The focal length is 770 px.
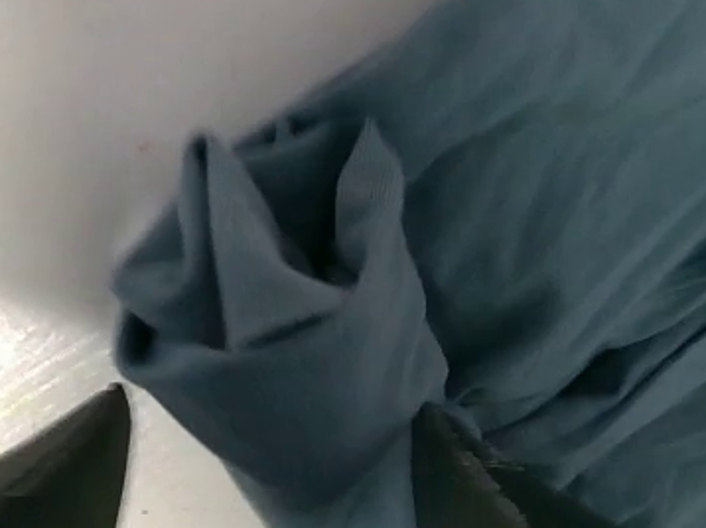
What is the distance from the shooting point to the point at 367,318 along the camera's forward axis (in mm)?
131

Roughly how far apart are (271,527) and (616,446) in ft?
0.340

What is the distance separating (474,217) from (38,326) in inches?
3.58

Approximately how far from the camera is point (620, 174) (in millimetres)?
165

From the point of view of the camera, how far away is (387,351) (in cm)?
13.7

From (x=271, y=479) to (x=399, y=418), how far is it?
0.027 meters

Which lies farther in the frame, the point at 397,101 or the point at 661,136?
the point at 661,136

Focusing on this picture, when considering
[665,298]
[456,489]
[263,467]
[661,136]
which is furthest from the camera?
[665,298]

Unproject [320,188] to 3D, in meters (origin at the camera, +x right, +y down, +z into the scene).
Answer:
(-0.006, -0.014, 0.143)

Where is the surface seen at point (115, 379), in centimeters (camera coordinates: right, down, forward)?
(-5.2, 2.5, 16.5)

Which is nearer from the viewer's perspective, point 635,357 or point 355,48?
point 355,48

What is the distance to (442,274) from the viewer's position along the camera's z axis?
0.536 ft

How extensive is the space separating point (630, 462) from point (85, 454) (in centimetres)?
15.6

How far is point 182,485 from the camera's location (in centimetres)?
18.8

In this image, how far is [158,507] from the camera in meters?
0.189

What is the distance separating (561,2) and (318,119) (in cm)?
4.7

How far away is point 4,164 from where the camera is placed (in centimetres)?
13.4

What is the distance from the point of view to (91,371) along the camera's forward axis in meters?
0.162

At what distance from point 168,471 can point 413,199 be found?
9.0 cm

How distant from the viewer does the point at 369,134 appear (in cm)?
13.9

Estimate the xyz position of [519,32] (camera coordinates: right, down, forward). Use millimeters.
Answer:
(29, -41, 141)

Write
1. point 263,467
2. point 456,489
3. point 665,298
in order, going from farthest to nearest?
point 665,298 → point 263,467 → point 456,489

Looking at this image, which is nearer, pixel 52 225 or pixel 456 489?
pixel 456 489
